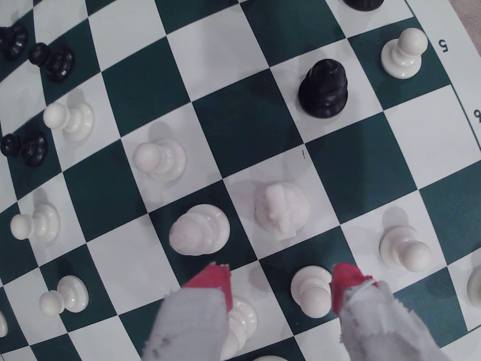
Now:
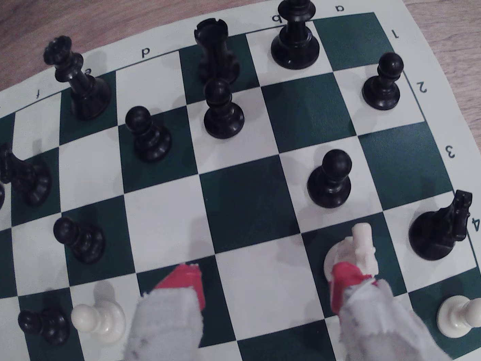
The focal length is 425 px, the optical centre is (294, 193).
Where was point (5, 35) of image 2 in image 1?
out of view
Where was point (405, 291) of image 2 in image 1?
[345, 38]
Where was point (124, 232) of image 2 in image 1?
[90, 46]
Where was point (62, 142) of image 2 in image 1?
[35, 3]
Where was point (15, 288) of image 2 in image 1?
[3, 136]
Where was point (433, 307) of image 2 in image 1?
[376, 51]
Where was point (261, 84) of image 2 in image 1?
out of view
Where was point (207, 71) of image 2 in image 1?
out of view
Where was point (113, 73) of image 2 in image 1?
out of view
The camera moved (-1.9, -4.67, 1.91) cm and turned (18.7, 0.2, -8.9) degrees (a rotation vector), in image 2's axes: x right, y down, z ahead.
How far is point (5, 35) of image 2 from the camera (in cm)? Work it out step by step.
In image 1: out of view, so can't triangulate
Estimated depth ≈ 21.8 cm
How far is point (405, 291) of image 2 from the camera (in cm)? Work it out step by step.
In image 1: (345, 38)
Lens distortion: too large to triangulate
Estimated depth ≈ 17.0 cm
